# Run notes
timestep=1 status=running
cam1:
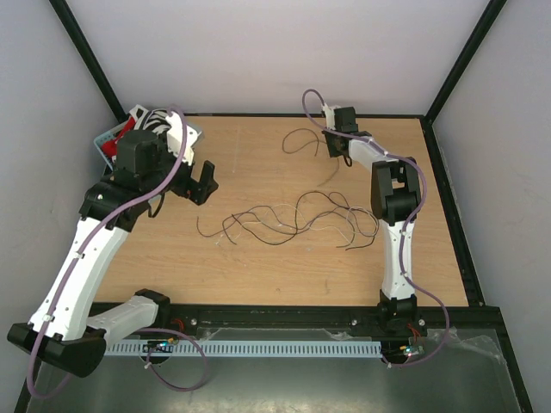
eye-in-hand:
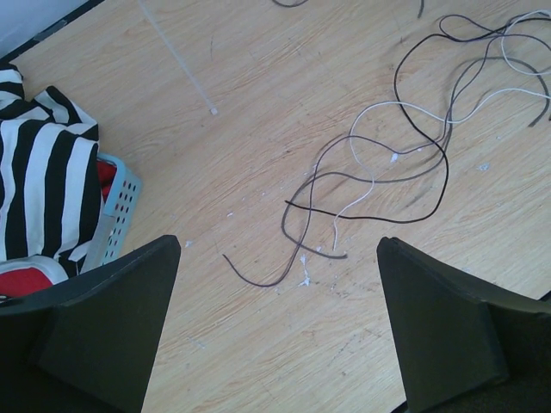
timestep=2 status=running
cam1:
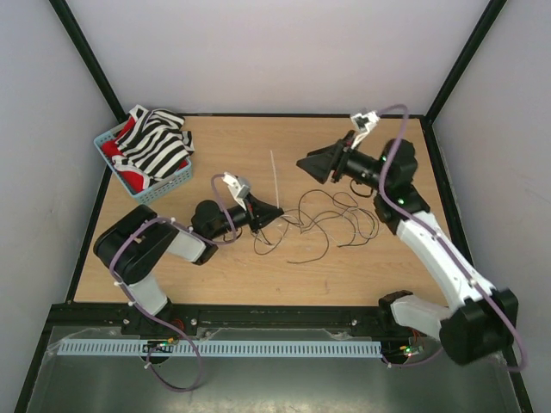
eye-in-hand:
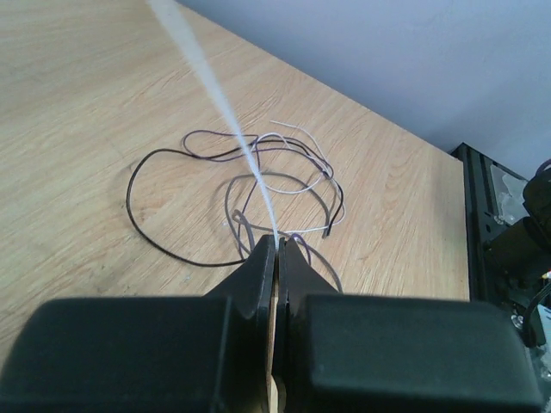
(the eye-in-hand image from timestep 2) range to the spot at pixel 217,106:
45.3 centimeters.
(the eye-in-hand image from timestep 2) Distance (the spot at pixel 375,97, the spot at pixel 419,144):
14.0 centimeters.
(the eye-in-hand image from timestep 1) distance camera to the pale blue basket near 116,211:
40.9 centimeters.
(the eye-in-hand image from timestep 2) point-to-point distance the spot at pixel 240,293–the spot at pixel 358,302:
5.3 centimeters.
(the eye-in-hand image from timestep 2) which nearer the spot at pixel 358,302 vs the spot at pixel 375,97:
The spot at pixel 358,302.
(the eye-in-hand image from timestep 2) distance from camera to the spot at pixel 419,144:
59.5 centimeters.
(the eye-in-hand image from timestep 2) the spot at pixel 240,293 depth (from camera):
8.2 centimeters.
